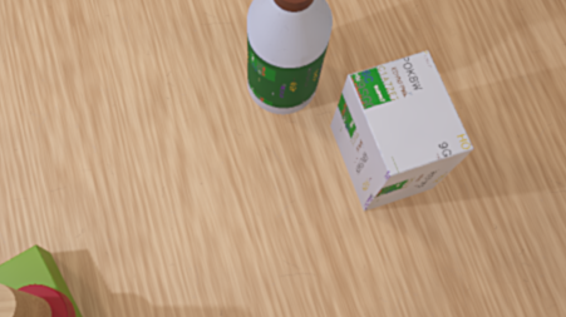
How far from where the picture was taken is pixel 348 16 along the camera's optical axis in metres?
0.64

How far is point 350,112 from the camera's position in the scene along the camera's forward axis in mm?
525

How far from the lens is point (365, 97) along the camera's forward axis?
494 millimetres

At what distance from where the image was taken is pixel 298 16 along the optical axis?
0.47 meters

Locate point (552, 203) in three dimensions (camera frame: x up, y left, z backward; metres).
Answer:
(-0.037, -0.227, -0.599)

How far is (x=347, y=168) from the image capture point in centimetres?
59.7

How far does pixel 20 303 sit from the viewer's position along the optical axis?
1.376ft

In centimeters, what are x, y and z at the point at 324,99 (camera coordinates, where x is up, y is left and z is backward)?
(5.2, -3.7, -61.5)

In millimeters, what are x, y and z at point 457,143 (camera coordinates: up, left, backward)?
(11, -121, -488)

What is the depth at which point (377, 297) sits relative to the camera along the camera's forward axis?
56.9cm

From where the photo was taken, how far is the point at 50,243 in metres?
0.57

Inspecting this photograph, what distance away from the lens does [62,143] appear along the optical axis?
59.2 cm

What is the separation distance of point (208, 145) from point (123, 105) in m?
0.08
